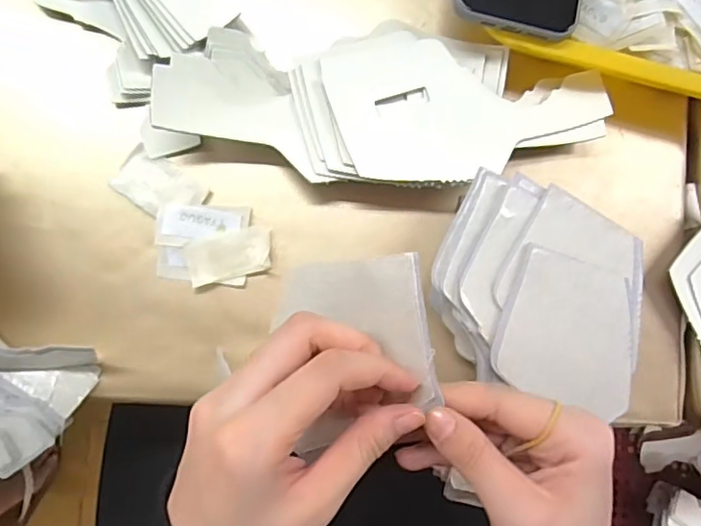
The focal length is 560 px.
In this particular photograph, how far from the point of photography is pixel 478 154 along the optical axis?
34.8cm

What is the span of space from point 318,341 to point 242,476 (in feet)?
0.186

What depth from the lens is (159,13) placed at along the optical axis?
1.120 ft

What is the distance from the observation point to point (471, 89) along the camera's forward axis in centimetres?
35.9

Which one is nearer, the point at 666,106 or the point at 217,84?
the point at 217,84

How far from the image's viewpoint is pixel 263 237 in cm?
36.4

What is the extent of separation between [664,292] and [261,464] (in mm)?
308

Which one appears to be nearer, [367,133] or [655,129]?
[367,133]

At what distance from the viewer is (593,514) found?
0.732 feet

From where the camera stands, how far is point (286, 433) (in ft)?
0.666

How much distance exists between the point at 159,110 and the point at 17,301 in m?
0.148

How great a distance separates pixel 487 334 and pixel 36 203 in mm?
287

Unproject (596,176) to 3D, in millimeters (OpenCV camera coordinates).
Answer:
(175, -62, 384)

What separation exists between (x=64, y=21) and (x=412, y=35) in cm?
21.7

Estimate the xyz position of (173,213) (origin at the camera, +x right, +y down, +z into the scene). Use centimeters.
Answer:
(-11.0, -3.1, 35.9)

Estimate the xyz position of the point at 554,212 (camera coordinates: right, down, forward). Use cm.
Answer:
(12.4, -3.1, 32.9)

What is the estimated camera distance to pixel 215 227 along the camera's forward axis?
361mm

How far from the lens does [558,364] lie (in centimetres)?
33.3

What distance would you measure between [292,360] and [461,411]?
7.6cm

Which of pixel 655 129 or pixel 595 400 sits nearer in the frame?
pixel 595 400

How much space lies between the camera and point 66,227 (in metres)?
0.361
